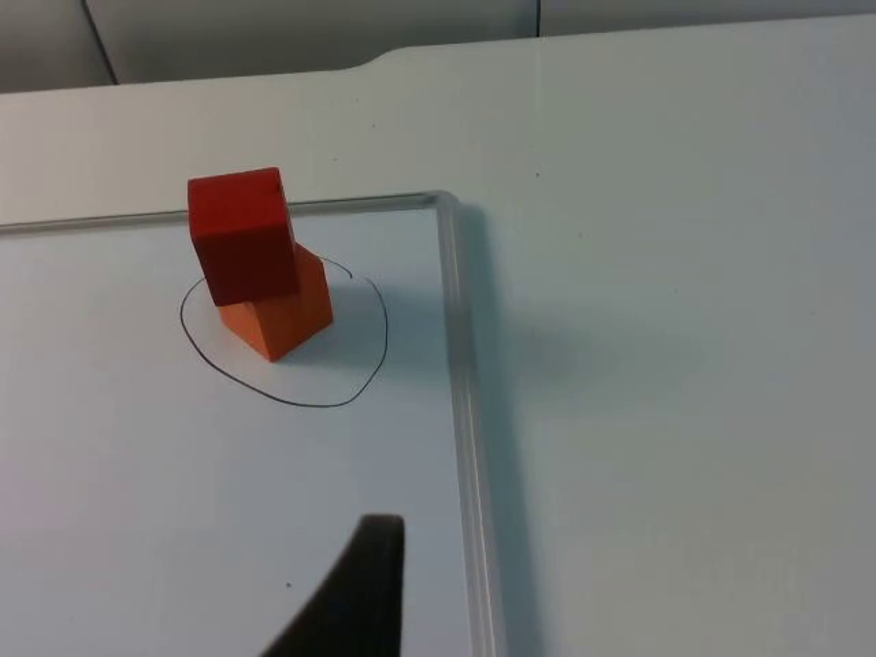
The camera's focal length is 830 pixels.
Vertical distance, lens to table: 37 cm
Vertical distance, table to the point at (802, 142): 0 cm
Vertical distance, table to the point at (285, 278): 7 cm
